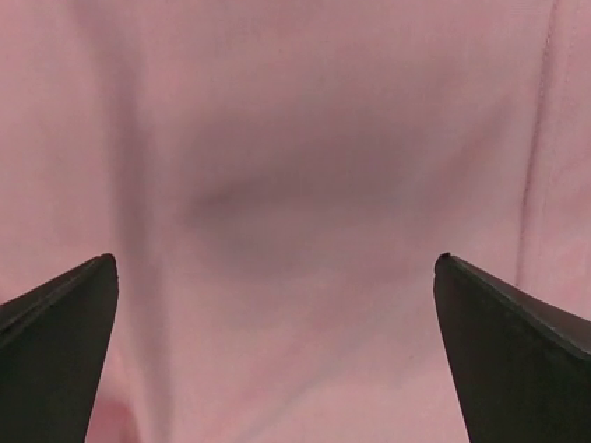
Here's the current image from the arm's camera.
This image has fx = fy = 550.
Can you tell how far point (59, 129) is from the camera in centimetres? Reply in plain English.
The distance from the camera to point (59, 129) comes out to 16.4 cm.
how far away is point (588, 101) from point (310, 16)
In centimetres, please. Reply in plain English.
distance from point (310, 16) to point (588, 101) is roughly 8.5 cm
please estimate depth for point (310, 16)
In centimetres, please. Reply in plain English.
The z-distance from the camera to point (310, 16) is 15.0 cm.
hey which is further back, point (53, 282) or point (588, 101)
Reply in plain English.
Of point (53, 282) and point (588, 101), the more remote from the camera is point (588, 101).
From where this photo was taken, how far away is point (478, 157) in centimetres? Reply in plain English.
Point (478, 157) is at a depth of 16.8 cm.
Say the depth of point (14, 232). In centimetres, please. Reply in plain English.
The range from the camera to point (14, 232) is 17.9 cm.
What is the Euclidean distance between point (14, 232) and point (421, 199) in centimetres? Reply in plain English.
Taking depth into account, point (14, 232) and point (421, 199) are 13.3 cm apart.
